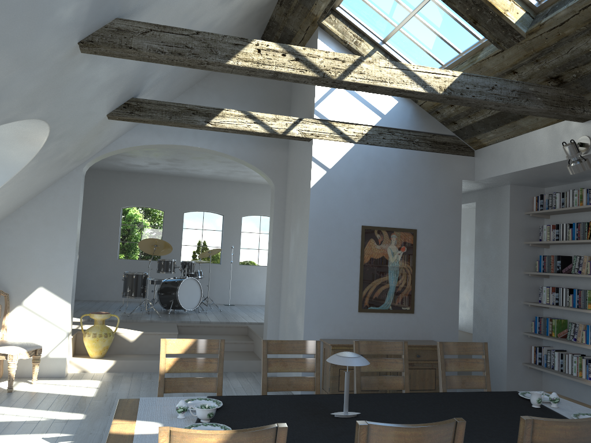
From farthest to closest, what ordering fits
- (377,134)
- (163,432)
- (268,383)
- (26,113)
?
(377,134) > (26,113) > (268,383) > (163,432)

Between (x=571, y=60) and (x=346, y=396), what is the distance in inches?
141

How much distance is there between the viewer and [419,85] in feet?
14.3

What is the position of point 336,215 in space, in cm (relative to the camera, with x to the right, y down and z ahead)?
(50, -7, 617)

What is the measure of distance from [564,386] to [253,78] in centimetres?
578

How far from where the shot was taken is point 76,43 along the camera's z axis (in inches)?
145

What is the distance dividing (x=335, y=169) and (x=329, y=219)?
609mm

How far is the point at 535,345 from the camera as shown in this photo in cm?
676

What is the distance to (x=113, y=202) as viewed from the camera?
11.6m

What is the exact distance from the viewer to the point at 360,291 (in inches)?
243

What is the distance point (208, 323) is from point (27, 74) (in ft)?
19.2

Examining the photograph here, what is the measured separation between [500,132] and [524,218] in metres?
1.44

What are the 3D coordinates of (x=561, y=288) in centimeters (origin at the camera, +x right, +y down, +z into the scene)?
(327, 82, 628)

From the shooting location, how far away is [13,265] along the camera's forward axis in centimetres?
640

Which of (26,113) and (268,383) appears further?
(26,113)

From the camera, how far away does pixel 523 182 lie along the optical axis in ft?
21.6

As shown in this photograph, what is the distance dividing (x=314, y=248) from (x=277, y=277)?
1.34 meters

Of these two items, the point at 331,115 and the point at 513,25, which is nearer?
the point at 513,25

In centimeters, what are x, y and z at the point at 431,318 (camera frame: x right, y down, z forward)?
(170, 122, 640)

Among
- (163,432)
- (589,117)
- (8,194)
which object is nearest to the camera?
(163,432)

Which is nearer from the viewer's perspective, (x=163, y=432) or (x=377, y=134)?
(x=163, y=432)

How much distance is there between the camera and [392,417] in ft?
9.64

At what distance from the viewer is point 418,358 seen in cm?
596
